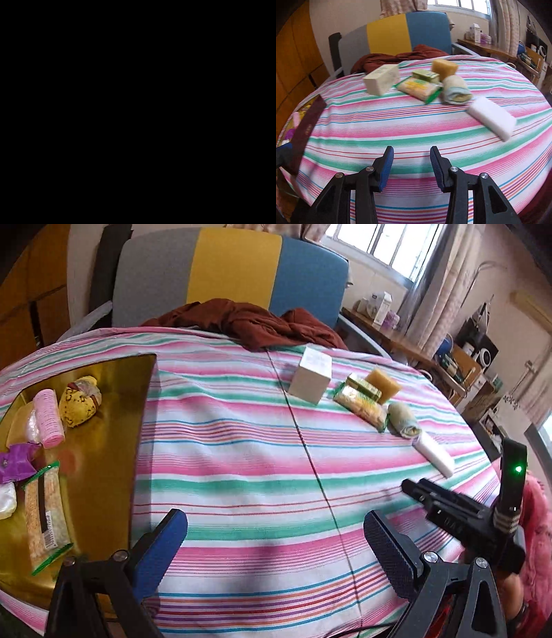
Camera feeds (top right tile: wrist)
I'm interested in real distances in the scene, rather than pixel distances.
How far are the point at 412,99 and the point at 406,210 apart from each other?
0.208 metres

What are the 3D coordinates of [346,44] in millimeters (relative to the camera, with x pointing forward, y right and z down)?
(721, -669, -786)

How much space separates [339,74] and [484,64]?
1.218 metres

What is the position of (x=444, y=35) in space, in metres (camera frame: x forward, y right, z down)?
(0.685, 0.299, -0.764)

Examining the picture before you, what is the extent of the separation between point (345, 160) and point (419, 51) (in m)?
0.659

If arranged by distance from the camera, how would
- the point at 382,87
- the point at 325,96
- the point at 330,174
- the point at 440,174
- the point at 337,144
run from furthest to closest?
the point at 325,96
the point at 382,87
the point at 337,144
the point at 330,174
the point at 440,174

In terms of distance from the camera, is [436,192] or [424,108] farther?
[424,108]

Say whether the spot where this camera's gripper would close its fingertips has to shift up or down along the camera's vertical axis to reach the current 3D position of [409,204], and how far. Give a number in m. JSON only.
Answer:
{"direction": "down", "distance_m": 0.064}

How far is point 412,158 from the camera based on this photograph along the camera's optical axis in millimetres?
139

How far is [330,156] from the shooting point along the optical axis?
14.8 cm

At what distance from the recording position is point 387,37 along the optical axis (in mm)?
709

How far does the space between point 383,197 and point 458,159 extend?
11.1 cm

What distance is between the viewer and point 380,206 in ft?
0.316

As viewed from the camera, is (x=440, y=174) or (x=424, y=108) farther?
(x=424, y=108)

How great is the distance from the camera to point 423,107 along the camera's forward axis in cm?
20.9

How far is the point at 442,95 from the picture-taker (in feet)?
0.747

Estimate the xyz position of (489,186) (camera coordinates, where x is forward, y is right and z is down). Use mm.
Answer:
(50, 56, 48)

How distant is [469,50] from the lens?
0.554m

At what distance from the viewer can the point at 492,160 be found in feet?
0.368

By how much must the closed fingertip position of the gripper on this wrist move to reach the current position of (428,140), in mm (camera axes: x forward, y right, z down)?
(27, 25, -6)

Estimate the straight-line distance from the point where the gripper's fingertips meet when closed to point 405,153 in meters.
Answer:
0.022

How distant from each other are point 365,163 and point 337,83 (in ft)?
1.577

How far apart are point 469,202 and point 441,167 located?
75 millimetres

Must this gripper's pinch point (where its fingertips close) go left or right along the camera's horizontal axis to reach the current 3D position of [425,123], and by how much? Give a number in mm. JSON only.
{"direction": "right", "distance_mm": 23}

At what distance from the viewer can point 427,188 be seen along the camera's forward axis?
108 mm

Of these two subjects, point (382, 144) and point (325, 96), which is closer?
point (382, 144)

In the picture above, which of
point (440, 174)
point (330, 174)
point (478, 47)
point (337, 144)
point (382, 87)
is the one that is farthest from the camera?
point (478, 47)
